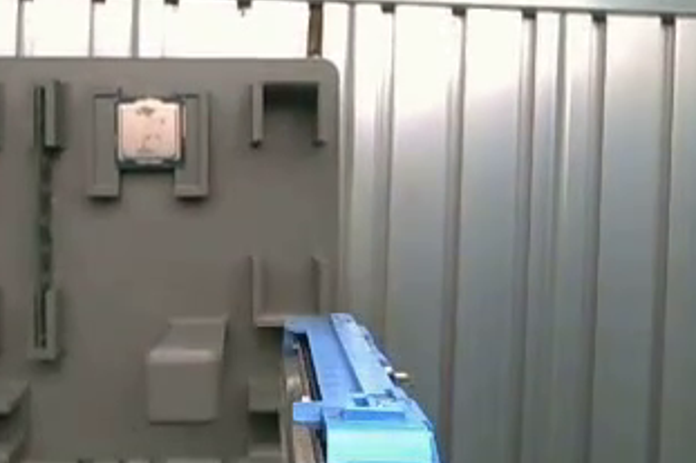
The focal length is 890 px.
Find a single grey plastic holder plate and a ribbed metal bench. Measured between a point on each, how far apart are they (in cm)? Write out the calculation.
Single grey plastic holder plate: at (148, 253), depth ≈ 47.7 cm
Ribbed metal bench: at (694, 323), depth ≈ 49.8 cm
Offset in the image plane ≈ 30.8 cm
Depth offset = 49.8 - 47.7 = 2.1 cm
Distance = √(offset in the image plane² + depth offset²) = √(30.8² + 2.1²) = 30.9 cm
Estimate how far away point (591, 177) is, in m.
0.496
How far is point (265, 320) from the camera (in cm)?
46.7
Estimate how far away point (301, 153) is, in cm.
48.1
